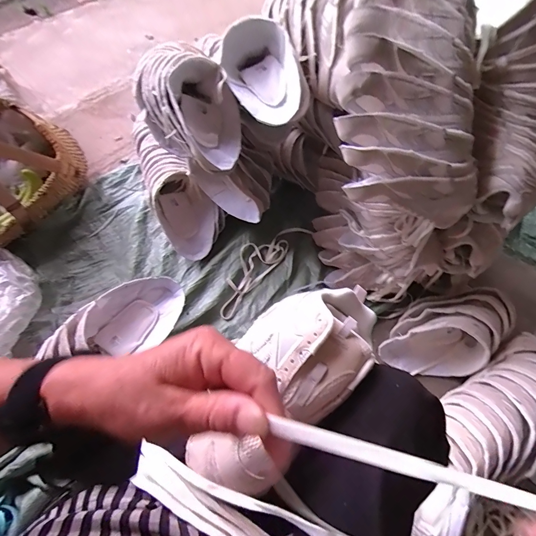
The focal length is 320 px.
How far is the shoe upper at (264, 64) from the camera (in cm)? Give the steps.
Endpoints: (241, 18), (286, 124)
Real size: about 23.0 cm
Size in the image = sqrt((286 - 241)^2 + (124 - 18)^2) = 115 px
Depth = focal length * real size / size in the image = 320 * 23.0 / 115 = 64.0 cm
